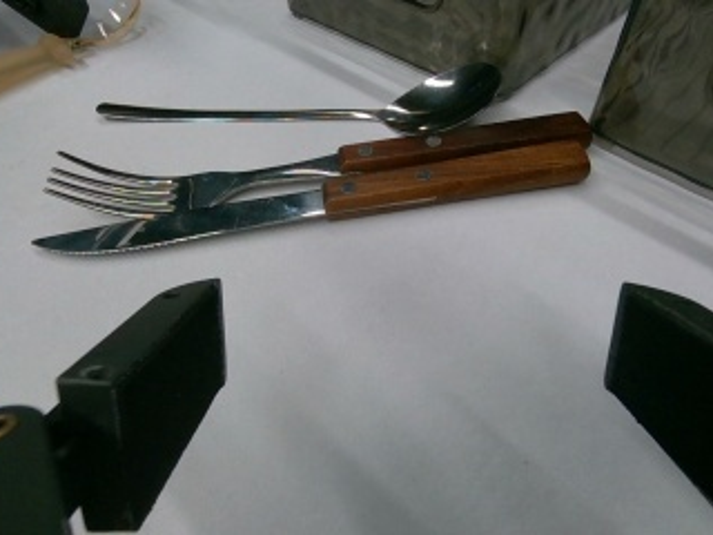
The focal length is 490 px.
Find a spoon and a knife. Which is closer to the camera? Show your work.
Spoon: pixel (448, 99), depth ≈ 19.4 cm
Knife: pixel (553, 163), depth ≈ 17.1 cm
Depths: 17.1 < 19.4
Closer: knife
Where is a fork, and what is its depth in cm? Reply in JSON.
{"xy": [123, 195], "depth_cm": 19.0}
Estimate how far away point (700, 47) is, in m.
0.15
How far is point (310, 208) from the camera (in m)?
0.17
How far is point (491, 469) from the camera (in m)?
0.12
